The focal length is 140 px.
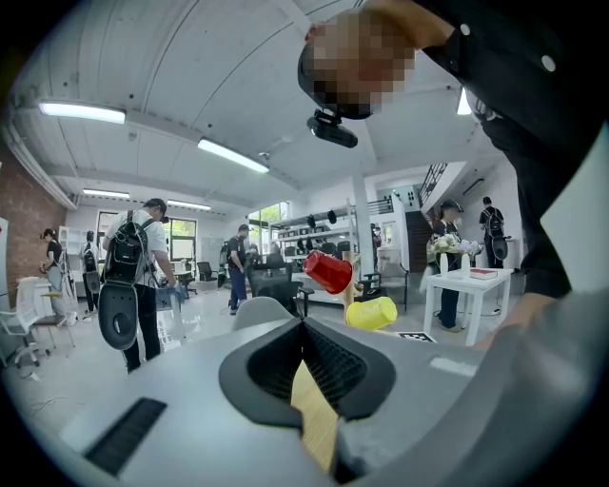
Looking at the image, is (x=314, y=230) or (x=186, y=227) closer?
(x=314, y=230)

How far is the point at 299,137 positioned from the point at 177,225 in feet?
17.694

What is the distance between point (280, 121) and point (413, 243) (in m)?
7.167

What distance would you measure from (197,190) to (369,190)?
8.497 metres

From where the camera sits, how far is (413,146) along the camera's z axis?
6.798ft

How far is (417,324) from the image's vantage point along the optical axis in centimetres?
171.9

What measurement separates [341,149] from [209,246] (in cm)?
548.6

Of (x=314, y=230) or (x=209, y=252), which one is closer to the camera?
(x=314, y=230)

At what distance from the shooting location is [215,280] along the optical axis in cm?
472.0

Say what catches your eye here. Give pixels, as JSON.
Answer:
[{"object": "white table", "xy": [471, 281]}]

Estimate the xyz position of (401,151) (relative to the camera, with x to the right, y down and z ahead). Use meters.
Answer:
(1.946, -1.926, 2.313)

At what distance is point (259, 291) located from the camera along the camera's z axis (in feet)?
4.978

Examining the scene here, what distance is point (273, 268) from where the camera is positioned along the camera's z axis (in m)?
1.626

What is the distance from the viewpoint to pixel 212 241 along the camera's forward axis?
16.719 feet

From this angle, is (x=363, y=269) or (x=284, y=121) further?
(x=363, y=269)

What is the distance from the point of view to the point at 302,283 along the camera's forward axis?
92.64 inches

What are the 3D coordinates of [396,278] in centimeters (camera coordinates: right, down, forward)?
(183.9, 67.0, 260.7)

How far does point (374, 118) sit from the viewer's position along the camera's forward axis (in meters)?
1.629
